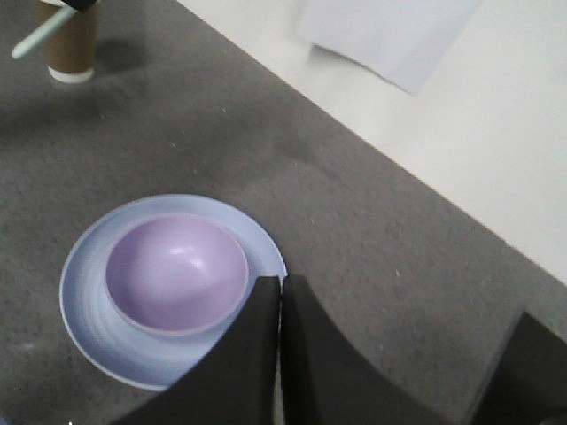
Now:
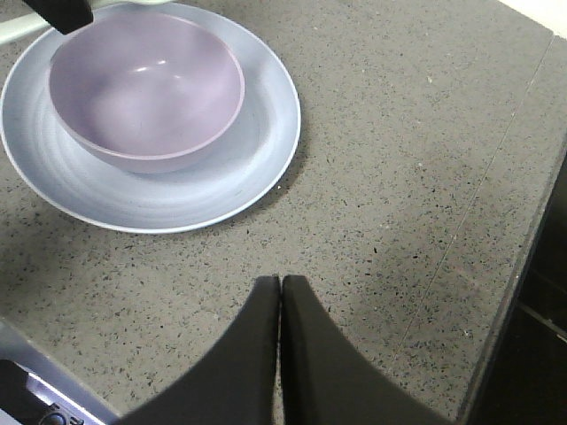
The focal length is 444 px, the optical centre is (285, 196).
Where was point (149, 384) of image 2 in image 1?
out of view
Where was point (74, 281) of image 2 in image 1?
[90, 423]
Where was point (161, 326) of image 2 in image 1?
out of view
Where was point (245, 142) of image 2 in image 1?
hidden
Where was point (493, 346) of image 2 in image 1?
out of view
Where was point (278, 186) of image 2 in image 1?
hidden
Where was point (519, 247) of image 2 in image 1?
out of view
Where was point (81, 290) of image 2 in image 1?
out of view
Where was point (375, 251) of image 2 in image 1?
out of view
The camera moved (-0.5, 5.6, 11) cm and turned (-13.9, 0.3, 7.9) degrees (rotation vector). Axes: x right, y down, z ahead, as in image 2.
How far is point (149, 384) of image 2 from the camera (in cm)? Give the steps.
Same point in image 1: out of view, so can't triangulate
Depth by eye ≈ 25.9 cm
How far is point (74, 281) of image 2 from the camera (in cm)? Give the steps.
Same point in image 1: (90, 423)
Lens distortion: small
With the camera's turn undone = (90, 423) rotated by (13.9, -0.3, -7.9) degrees = (128, 322)
Disparity in x = 128 - 74 = 54 px
Pixels from centre = 128 - 285 = -157 px
Depth = (focal length * move right - pixels from centre * move ahead) / disparity = (444 * (-0.5) - (-157) * 11) / 54 = (-222 - (-1727)) / 54 = 1505 / 54 = 27.9 cm
